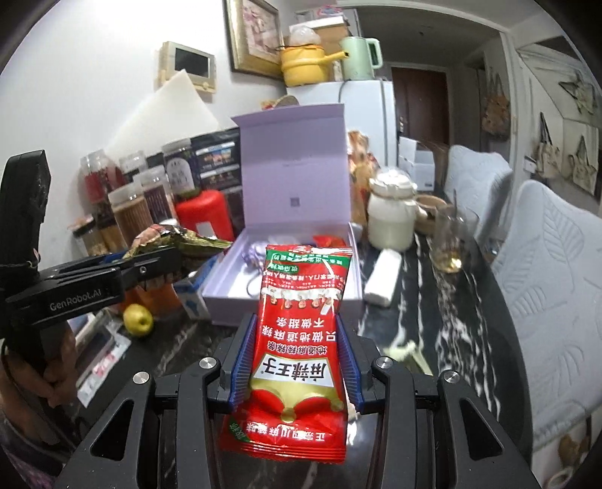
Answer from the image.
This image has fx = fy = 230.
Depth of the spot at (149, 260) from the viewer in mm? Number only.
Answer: 134
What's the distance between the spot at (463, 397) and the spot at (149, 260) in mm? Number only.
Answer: 182
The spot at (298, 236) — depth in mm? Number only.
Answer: 477
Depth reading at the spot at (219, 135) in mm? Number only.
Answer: 438
